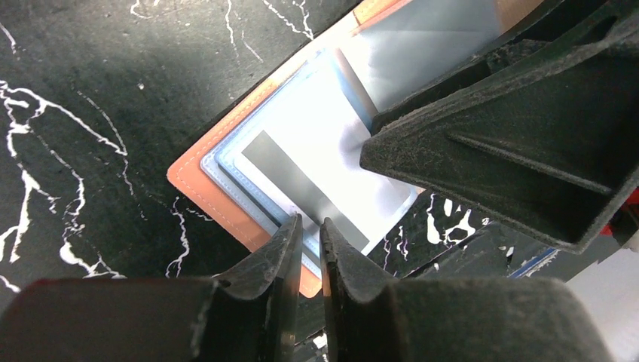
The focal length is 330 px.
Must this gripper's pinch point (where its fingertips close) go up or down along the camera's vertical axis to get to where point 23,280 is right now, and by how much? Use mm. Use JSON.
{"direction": "down", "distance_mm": 20}

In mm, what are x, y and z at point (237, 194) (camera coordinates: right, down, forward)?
(-33, 5, 143)

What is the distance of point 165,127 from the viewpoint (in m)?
0.127

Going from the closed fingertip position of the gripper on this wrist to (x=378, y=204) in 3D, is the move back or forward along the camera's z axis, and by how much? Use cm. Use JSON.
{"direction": "forward", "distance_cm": 2.1}

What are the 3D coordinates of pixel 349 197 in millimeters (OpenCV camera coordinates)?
(18, 7, 162)

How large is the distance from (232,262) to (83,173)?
0.074m

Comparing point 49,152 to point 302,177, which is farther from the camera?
point 302,177

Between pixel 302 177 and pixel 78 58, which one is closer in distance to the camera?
pixel 78 58

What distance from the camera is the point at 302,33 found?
0.135 metres

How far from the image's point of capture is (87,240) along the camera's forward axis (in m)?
0.130

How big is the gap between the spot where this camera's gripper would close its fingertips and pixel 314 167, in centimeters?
2.5

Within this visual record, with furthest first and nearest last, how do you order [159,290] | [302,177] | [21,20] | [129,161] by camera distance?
[302,177] > [129,161] > [21,20] > [159,290]

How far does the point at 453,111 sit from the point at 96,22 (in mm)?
123

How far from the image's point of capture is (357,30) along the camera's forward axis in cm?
14.2

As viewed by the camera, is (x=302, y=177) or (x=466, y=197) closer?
(x=466, y=197)

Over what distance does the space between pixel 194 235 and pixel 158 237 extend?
15mm

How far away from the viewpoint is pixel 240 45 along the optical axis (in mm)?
128

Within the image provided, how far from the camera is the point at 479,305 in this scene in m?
0.032

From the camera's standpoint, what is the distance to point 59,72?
10.8 centimetres

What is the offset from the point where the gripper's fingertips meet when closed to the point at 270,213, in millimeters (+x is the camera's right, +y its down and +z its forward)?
(-18, -5, 1)

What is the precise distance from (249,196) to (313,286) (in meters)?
0.068

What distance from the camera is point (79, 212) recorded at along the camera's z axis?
0.125 metres

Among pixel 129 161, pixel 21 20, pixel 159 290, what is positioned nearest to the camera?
pixel 159 290

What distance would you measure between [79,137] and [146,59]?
1.46 inches

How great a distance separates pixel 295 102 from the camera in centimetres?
13.9

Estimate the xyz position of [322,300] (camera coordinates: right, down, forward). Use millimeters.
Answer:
(5, 68, 191)
